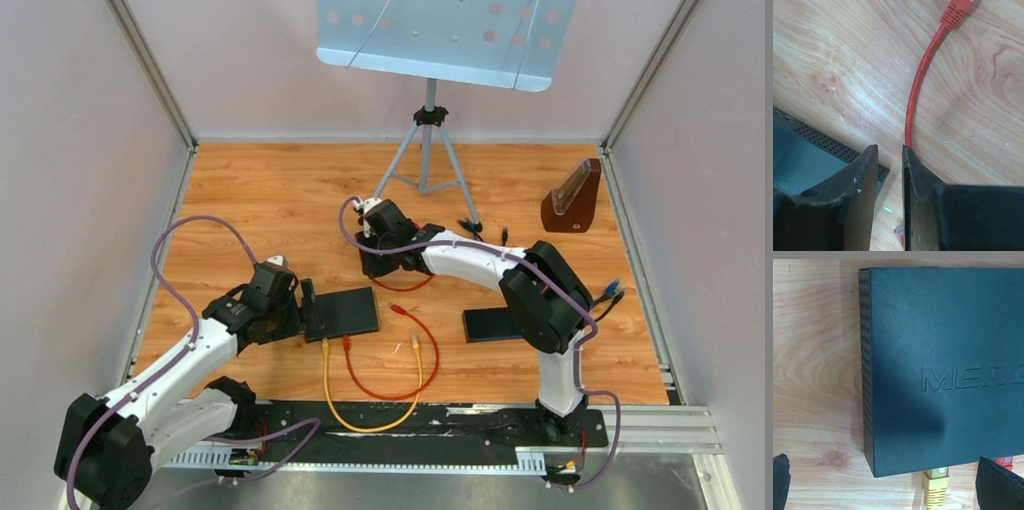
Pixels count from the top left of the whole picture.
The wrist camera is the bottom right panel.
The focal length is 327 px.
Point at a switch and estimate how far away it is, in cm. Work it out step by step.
Location: (1011, 363)
Endpoints: (1012, 269), (1012, 455)
Size in pixels = 455 - 269 = 186 px
Physical size: about 9.8 cm
Distance from the camera = focal length * physical size / size in pixels = 327 * 9.8 / 186 = 17.2 cm
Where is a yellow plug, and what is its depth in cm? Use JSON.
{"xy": [937, 485], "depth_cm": 19.3}
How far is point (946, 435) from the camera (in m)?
0.170
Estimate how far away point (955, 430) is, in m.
0.170
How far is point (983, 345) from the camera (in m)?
0.156
